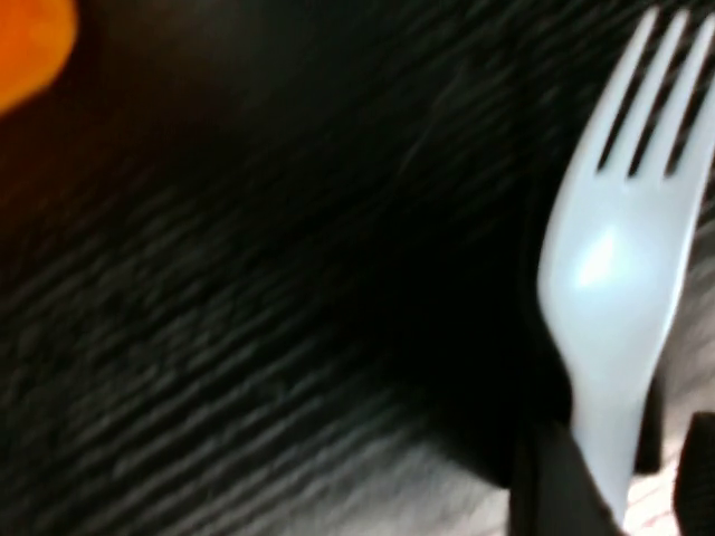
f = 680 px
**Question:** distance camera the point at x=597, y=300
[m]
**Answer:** 0.125

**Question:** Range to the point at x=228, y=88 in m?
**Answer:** 0.124

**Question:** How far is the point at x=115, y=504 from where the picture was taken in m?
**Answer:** 0.130

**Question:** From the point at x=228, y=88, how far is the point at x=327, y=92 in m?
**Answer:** 0.018

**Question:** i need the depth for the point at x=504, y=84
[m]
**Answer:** 0.129

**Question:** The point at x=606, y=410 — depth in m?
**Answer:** 0.124

